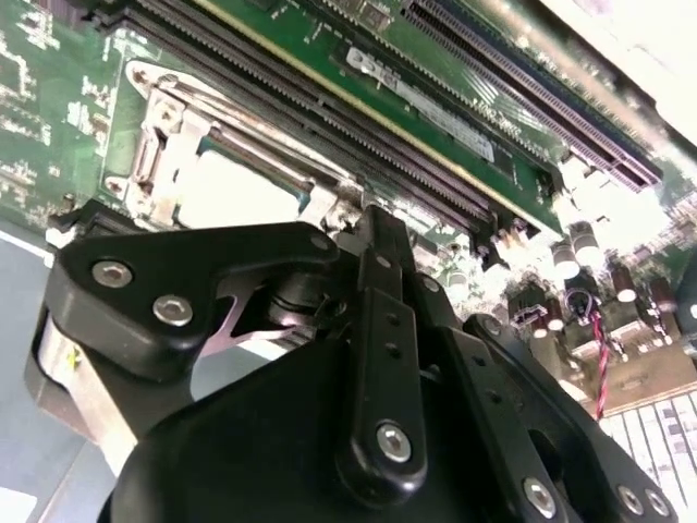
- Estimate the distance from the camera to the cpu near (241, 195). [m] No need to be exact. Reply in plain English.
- The depth of the cpu near (241, 195) is 0.16 m.
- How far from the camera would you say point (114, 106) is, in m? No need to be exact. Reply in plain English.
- Point (114, 106) sits 0.15 m from the camera.
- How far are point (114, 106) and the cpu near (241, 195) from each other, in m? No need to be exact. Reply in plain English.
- A string stretched from point (114, 106) to the cpu near (241, 195) would measure 0.05 m.
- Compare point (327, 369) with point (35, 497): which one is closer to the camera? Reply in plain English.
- Of point (327, 369) and point (35, 497), the camera is closer to point (327, 369).
